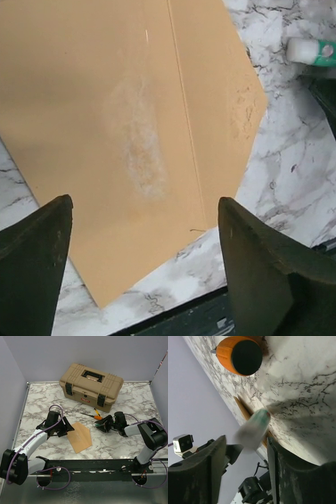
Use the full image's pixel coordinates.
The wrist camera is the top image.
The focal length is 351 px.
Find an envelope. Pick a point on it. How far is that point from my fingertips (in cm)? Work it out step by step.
Where the fingertips would meet: pixel (144, 204), depth ≈ 14.9 cm
Envelope: pixel (113, 120), depth ≈ 20.3 cm
Forward = object depth - fingertip depth = 20.3 - 14.9 = 5.4 cm
Right of the fingertips ≈ -2.1 cm
Down from the fingertips ≈ -4.2 cm
Distance = √(forward² + right² + down²) = √(5.4² + (-2.1)² + (-4.2)²) = 7.2 cm
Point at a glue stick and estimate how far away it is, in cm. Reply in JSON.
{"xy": [327, 51], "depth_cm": 27.6}
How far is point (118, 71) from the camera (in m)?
0.191
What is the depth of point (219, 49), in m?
0.231
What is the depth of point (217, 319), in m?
0.405
